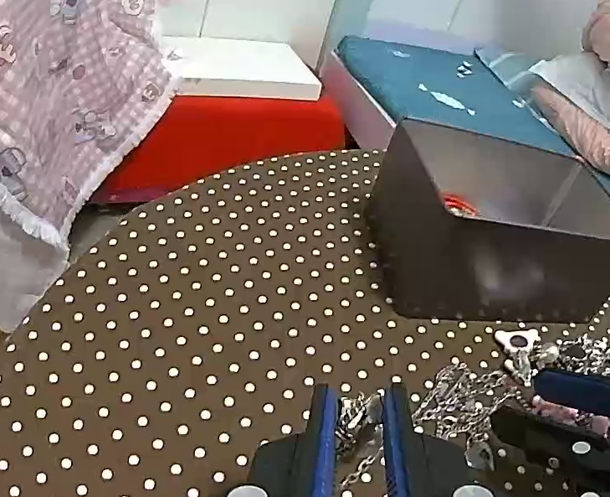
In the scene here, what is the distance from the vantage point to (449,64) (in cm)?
153.4

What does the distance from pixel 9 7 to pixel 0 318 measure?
0.526 m

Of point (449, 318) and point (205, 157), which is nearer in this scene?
point (449, 318)

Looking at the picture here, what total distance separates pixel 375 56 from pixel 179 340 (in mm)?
1346

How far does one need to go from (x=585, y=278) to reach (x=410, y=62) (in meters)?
1.318

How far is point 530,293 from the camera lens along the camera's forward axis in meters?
0.261

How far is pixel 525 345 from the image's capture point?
0.258m

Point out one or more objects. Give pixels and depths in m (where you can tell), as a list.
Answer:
- silver chain (354, 427)
- blue bench (492, 109): 1.343 m
- metal box (492, 243): 0.232 m
- red stool (224, 134): 1.218 m

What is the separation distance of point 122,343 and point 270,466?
0.471 feet

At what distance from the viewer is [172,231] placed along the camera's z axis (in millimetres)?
271

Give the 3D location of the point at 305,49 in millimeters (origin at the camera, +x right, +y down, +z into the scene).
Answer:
(-9, -610, 1500)

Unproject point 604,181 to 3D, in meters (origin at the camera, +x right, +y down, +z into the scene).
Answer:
(0.797, -0.189, 1.208)

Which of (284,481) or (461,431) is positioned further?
(461,431)

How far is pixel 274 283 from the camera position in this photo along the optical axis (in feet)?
0.853

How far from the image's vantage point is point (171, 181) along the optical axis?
1.254 meters

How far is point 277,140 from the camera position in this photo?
127.8 centimetres

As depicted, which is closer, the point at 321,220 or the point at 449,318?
the point at 449,318

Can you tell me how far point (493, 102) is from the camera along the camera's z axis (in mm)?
1393
